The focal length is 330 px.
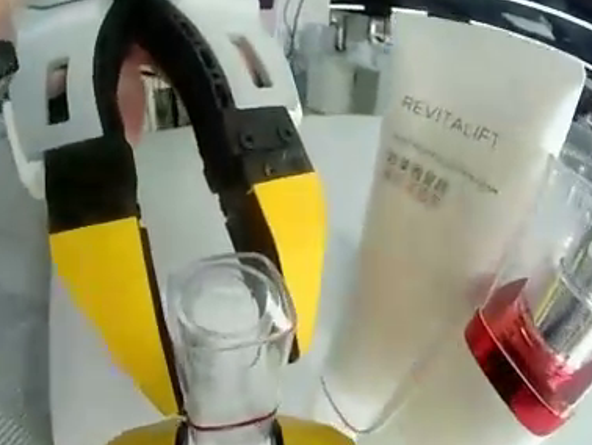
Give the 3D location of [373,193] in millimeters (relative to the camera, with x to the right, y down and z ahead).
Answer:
(25, -10, 106)

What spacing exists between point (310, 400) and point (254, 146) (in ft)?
0.492

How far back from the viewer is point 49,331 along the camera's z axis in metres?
0.180

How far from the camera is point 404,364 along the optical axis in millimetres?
100

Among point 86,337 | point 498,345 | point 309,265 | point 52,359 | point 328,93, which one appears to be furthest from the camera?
point 328,93

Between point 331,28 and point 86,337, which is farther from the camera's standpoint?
point 331,28

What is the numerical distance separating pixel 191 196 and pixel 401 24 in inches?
12.66

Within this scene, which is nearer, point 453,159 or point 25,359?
point 453,159

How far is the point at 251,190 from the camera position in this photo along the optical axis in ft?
0.279

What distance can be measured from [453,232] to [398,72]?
48 millimetres

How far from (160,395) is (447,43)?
0.379 ft

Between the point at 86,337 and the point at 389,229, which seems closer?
the point at 389,229

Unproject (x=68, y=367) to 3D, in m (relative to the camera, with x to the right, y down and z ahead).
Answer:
(-0.143, 0.090, 0.159)

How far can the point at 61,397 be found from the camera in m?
0.140

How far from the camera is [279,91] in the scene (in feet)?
0.321

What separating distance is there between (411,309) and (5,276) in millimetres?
332

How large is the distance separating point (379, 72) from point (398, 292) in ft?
10.921

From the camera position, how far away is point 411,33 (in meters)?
0.082

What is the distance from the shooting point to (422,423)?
0.267 feet

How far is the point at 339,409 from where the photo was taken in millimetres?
133

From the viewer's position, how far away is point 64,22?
2.87 inches

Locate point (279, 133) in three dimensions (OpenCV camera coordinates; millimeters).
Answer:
(-4, -25, 92)

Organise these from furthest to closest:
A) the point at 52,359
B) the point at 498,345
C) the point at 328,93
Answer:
the point at 328,93 → the point at 52,359 → the point at 498,345
